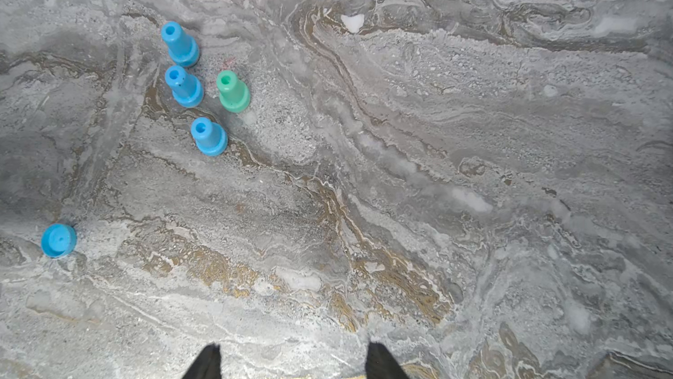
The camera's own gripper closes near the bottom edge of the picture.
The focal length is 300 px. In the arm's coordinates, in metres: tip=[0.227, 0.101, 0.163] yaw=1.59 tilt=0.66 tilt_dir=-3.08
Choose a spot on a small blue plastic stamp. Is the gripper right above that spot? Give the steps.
Small blue plastic stamp: pixel (211, 137)
Spot straight below the gripper: (305, 296)
Gap right in the image ~ -0.073 m
Gap up in the image ~ 0.114 m
Image right, in the arm's axes = (cos(yaw), sin(yaw)) = (cos(1.59), sin(1.59)) = (-0.019, 1.000)
Image up, in the arm's axes = (-sin(yaw), cos(yaw)) = (-1.000, -0.019)
Move = gap right * image right + gap up * image up = -0.073 * (-0.019, 1.000) + 0.114 * (-1.000, -0.019) = (-0.113, -0.075) m
Goal = tip + move = (0.227, 0.101) + (-0.113, -0.075) = (0.114, 0.026) m
Length of the move = sqrt((-0.113)**2 + (-0.075)**2) = 0.136 m
Lined up (within 0.02 m)? 0.136 >= 0.02, so no
